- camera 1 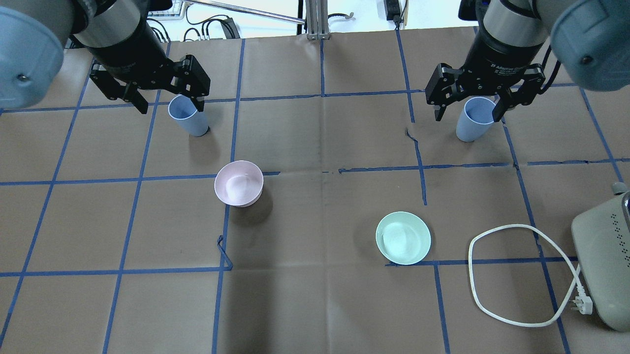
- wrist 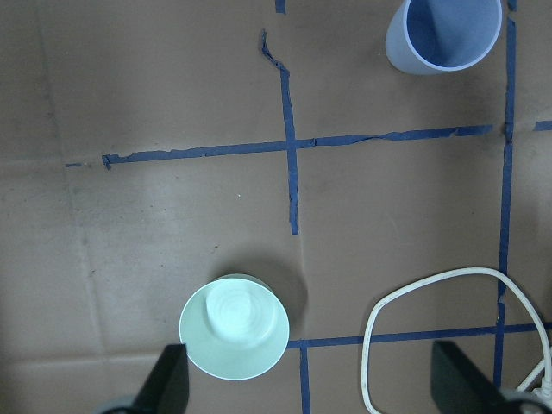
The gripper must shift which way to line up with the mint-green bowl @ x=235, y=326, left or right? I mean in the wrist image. left
